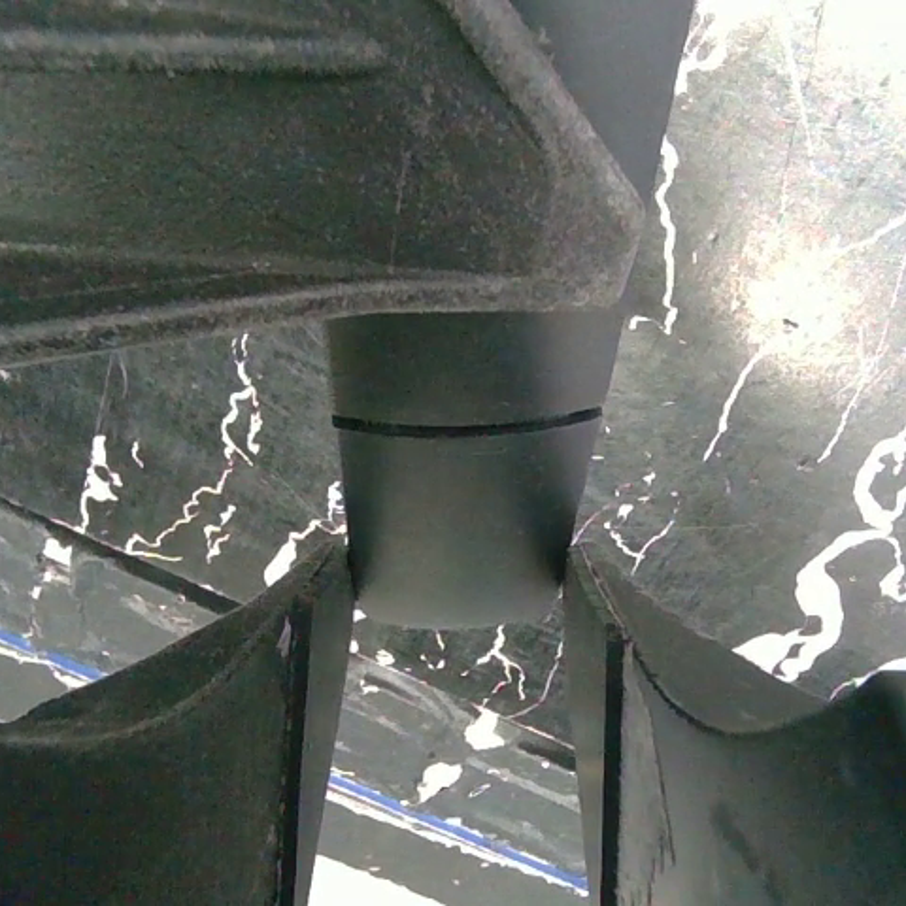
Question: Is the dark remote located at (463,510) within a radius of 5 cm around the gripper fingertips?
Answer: Yes

